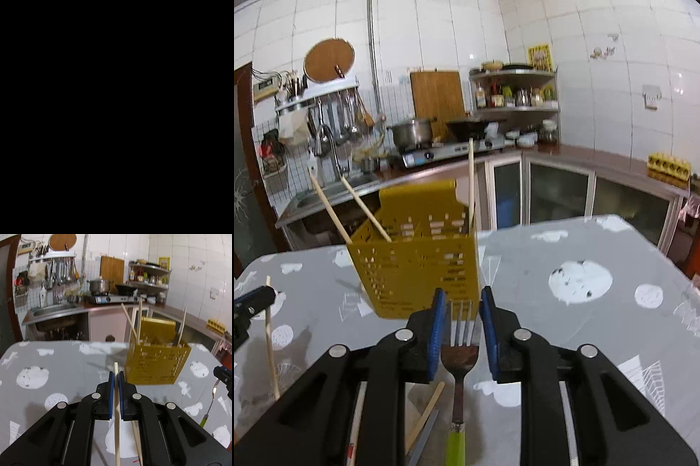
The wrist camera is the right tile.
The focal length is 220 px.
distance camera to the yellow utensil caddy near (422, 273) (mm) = 247
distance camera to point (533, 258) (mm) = 381
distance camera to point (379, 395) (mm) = 42
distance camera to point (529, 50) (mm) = 1492
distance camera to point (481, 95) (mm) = 1648
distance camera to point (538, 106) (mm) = 1534
